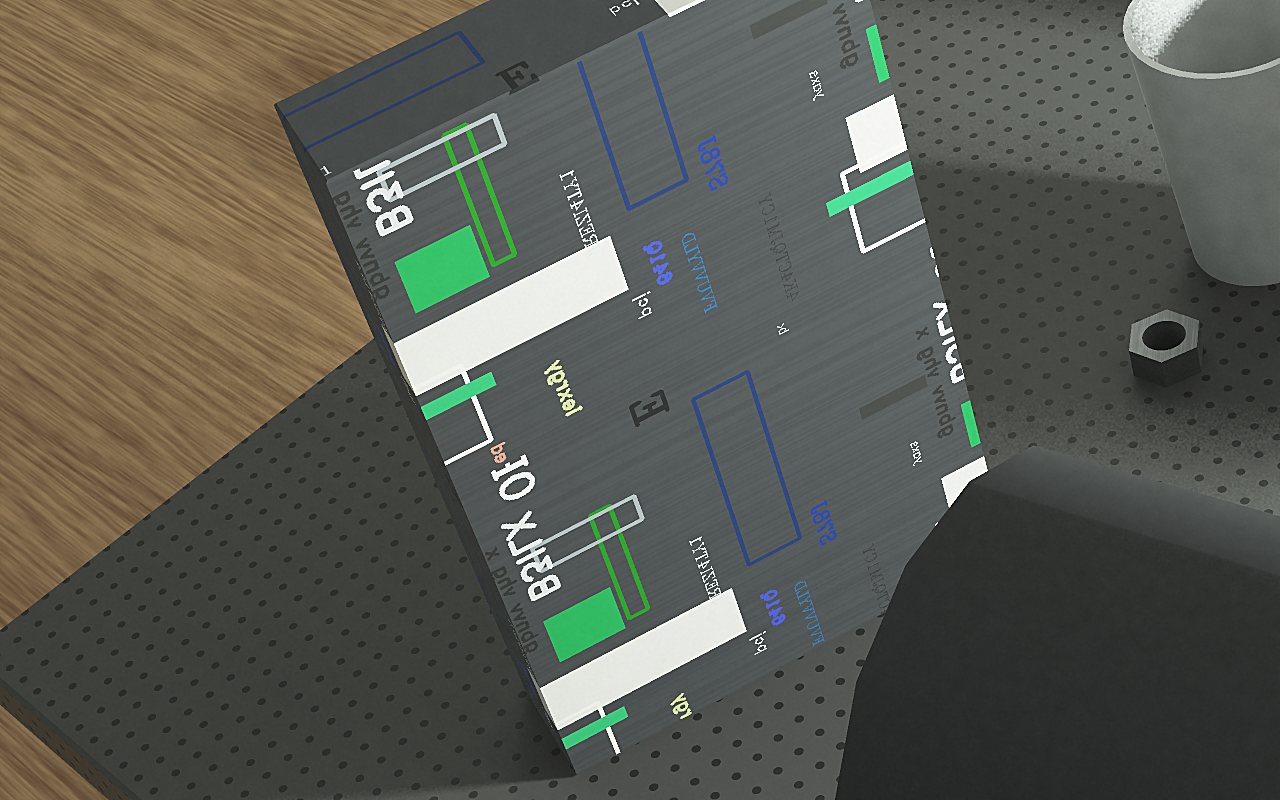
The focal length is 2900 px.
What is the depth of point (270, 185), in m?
2.84
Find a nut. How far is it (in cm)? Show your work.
Pixel: (1163, 336)
Edges: (1129, 348), (1202, 348)
Size in pixels = 1202 - 1129 = 73 px
Actual size: about 2.7 cm
Distance from the camera = focal length * actual size / size in pixels = 2900 * 2.7 / 73 = 107.3 cm
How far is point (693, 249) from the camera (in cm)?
92.6
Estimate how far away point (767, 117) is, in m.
0.91
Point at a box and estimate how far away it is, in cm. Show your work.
Pixel: (652, 331)
Edges: (417, 437), (924, 219)
Size in pixels = sqrt((924 - 417)^2 + (437 - 219)^2) = 552 px
Actual size: about 18.2 cm
Distance from the camera = focal length * actual size / size in pixels = 2900 * 18.2 / 552 = 95.6 cm
